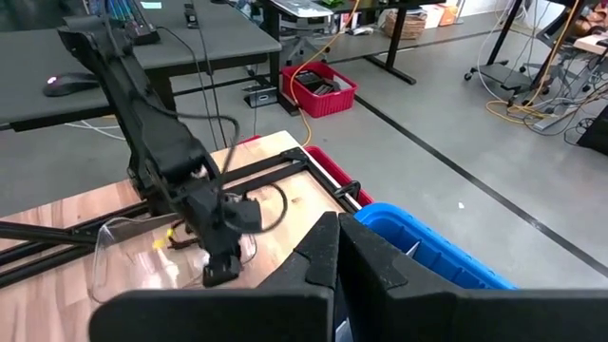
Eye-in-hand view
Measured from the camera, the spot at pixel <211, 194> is 0.40 m away.
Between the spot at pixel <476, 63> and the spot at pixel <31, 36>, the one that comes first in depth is the spot at pixel <31, 36>.
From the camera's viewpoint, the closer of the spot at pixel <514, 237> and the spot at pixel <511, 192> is the spot at pixel <514, 237>.
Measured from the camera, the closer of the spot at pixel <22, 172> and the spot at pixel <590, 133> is the spot at pixel <22, 172>.
